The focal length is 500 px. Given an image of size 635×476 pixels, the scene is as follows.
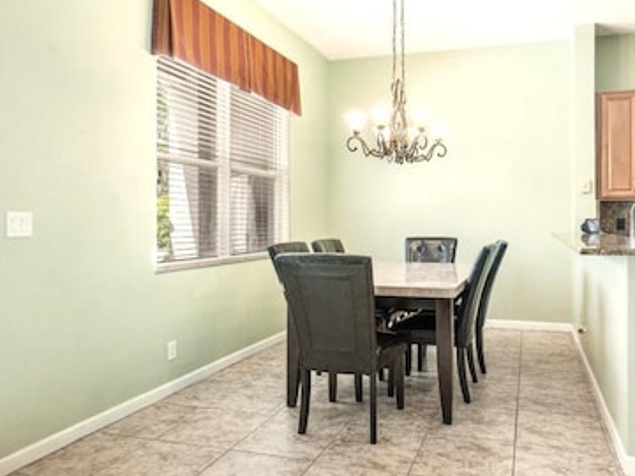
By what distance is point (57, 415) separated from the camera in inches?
105

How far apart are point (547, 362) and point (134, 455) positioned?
290 centimetres

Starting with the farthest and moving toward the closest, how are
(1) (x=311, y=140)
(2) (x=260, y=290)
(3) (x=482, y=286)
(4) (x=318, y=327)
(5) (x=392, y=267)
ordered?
(1) (x=311, y=140) > (2) (x=260, y=290) > (5) (x=392, y=267) > (3) (x=482, y=286) > (4) (x=318, y=327)

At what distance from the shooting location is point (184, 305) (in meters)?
3.56

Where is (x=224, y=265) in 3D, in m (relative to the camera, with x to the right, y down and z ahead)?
(-0.67, 0.21, 3.99)

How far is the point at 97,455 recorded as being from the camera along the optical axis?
8.42 feet

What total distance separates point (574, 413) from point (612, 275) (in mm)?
892

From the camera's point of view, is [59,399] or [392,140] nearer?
[59,399]

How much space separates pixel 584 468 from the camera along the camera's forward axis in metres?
2.08

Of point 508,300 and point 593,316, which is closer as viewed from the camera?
point 593,316

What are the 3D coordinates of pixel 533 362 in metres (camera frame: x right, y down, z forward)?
(1.72, 0.98, 3.72)

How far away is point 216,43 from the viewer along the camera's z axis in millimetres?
3647

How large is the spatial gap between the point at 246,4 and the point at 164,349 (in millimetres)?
2723

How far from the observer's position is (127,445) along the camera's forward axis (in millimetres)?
2663

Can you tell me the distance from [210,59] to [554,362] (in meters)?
3.39

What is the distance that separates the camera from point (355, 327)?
2.45 meters

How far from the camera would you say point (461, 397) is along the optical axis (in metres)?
3.06

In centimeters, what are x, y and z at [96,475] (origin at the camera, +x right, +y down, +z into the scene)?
(-94, 104, 237)

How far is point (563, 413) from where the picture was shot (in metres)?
2.70

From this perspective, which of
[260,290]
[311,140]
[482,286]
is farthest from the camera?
[311,140]

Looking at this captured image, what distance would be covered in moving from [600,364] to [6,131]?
10.8ft

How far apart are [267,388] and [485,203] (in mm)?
2919
